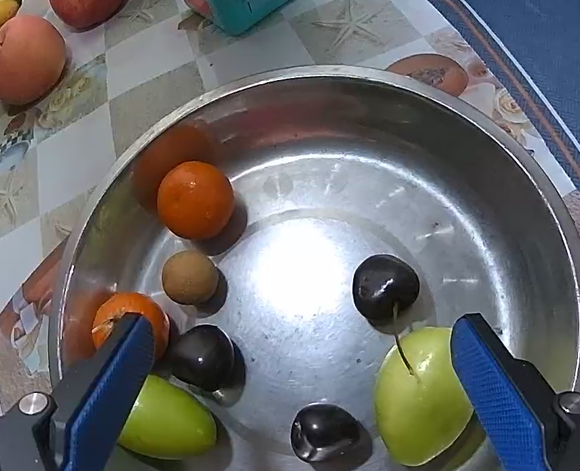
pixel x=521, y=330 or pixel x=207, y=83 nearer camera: Pixel x=521, y=330
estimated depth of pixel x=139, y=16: 29 centimeters
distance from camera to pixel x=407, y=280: 16 centimeters
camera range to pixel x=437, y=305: 17 centimeters
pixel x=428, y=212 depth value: 19 centimeters
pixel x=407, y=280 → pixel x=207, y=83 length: 17 centimeters
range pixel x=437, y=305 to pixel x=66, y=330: 17 centimeters
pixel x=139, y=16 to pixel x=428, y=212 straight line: 27 centimeters
